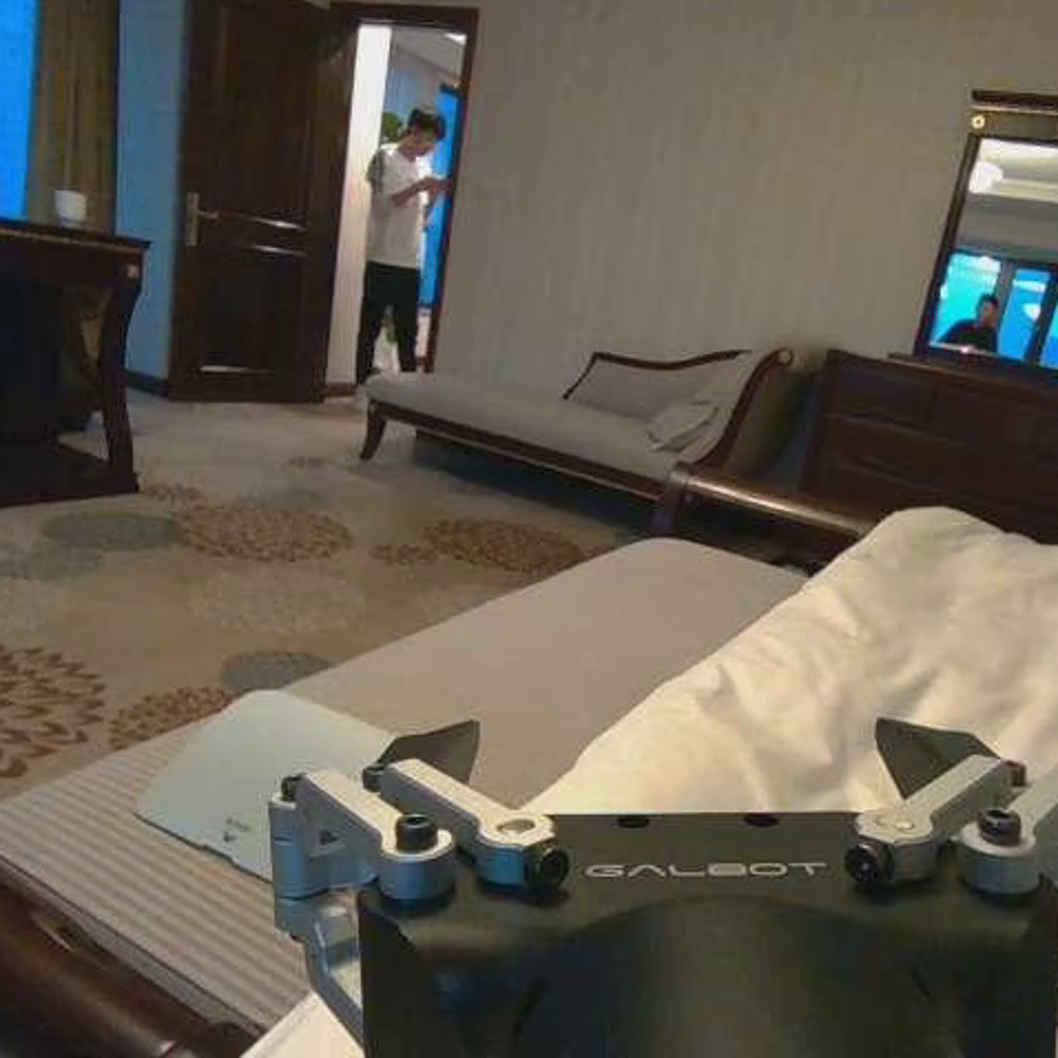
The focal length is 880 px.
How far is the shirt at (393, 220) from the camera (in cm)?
432.0
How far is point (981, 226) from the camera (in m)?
3.318
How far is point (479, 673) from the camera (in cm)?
108.5
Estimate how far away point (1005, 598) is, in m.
1.189
